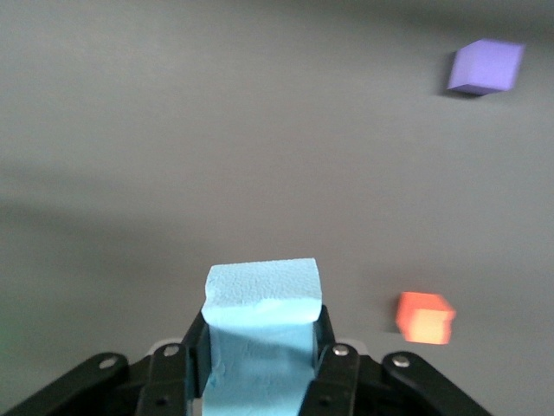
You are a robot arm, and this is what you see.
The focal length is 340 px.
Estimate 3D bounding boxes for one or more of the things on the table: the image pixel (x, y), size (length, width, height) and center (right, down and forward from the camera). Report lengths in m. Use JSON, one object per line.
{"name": "purple cube", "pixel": [484, 67], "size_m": [0.073, 0.068, 0.055], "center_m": [0.304, -0.205, 0.494]}
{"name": "orange cube", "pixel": [421, 317], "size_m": [0.075, 0.066, 0.062], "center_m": [0.253, 0.186, 0.577]}

